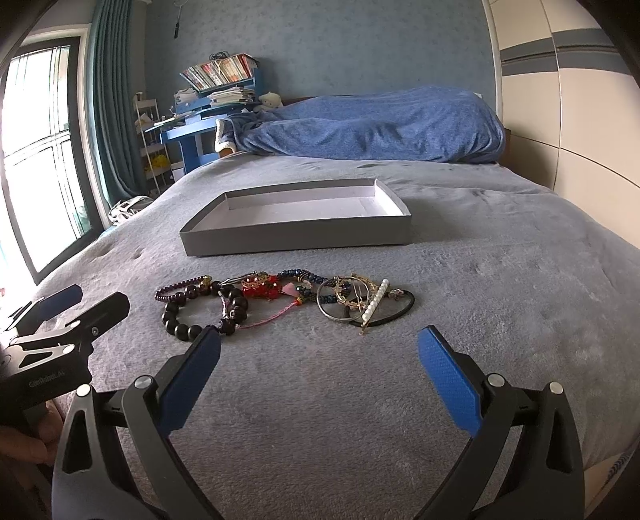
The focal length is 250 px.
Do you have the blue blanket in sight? yep
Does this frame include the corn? nope
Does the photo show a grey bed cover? yep
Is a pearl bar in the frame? yep
